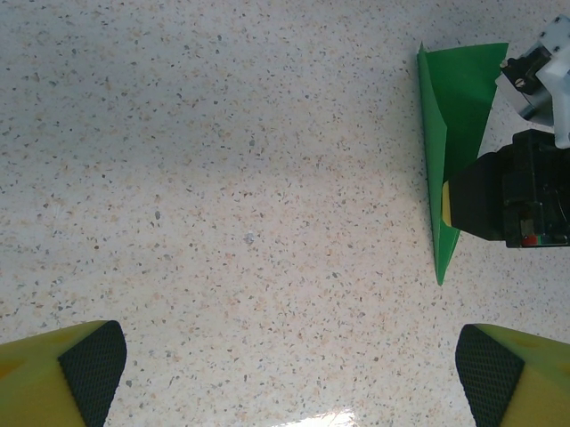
Tell me how to nudge the arm so it's aiming right at the plane @ (454, 116).

Right 150 millimeters; up 9 millimeters.

tcp to the plane @ (454, 116) along the approach axis, how far

Around 258 millimeters.

